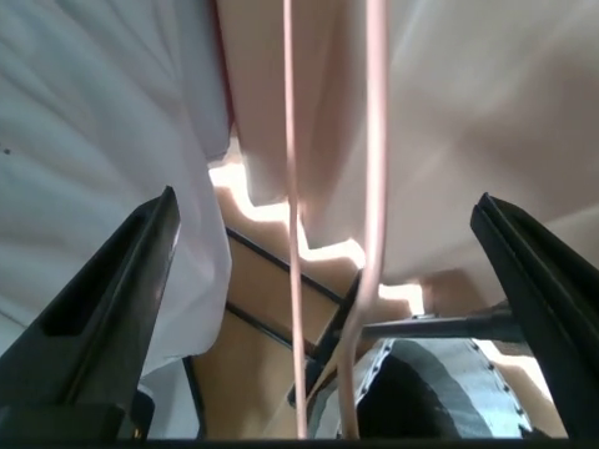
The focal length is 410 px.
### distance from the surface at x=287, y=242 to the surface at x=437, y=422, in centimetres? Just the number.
54.5

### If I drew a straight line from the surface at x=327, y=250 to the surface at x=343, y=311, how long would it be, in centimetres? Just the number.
16.2

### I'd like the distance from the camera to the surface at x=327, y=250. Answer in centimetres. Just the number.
107.2

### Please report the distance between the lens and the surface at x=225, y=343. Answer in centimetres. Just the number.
101.9

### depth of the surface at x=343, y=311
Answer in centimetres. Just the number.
103.1

